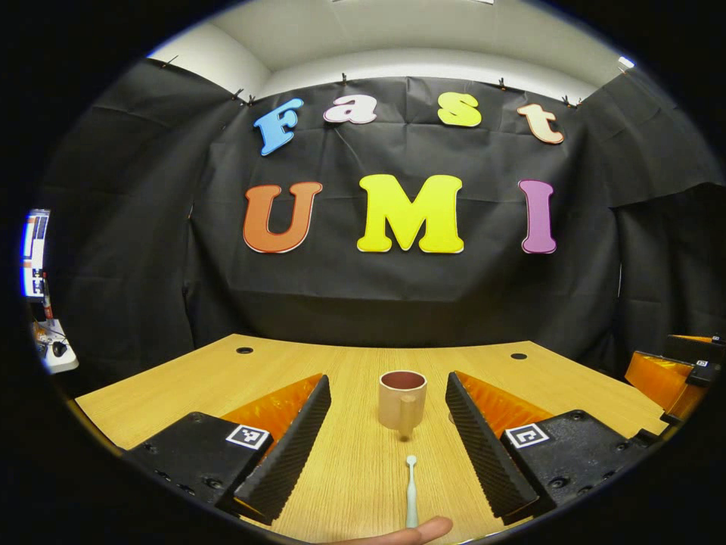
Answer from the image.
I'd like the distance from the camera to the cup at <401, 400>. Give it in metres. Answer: about 0.269 metres
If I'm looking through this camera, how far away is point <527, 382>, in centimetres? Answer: about 38.5 centimetres
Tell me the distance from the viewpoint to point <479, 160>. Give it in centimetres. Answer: about 69.4 centimetres
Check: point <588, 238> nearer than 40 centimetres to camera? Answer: no
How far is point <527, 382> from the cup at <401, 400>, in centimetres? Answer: about 33.9 centimetres
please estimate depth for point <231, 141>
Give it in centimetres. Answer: about 76.5 centimetres
